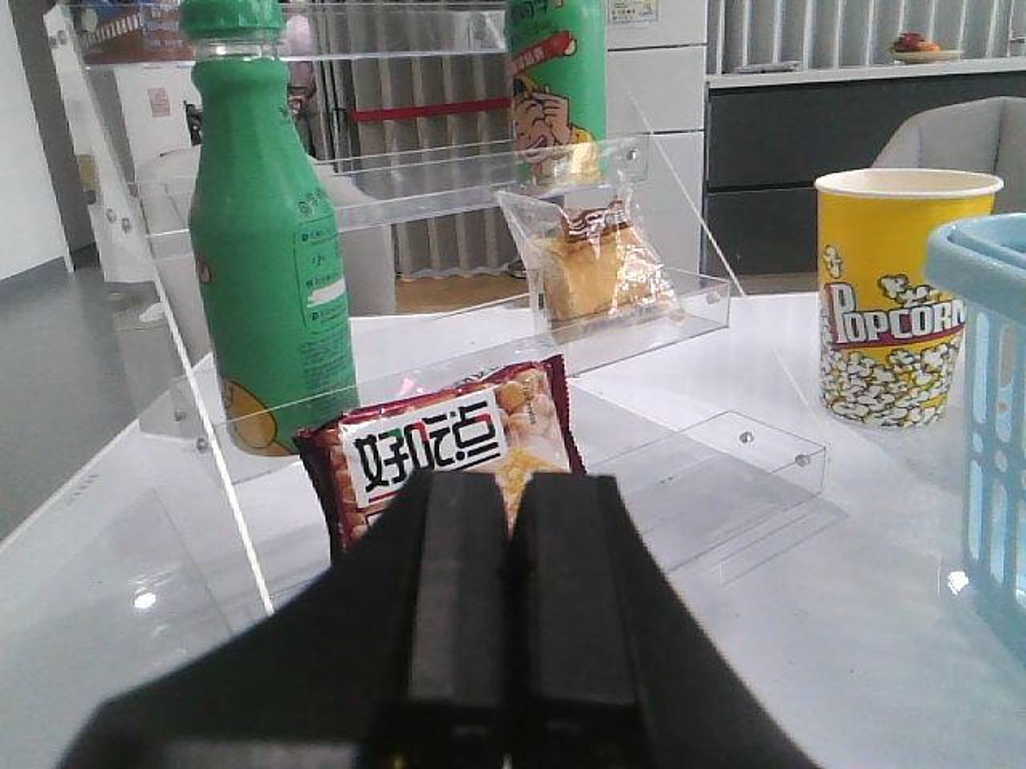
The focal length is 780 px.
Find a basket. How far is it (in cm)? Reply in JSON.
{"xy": [978, 255], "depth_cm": 32.2}
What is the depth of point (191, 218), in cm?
35.8
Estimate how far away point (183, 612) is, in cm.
43.3
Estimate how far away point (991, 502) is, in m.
0.37
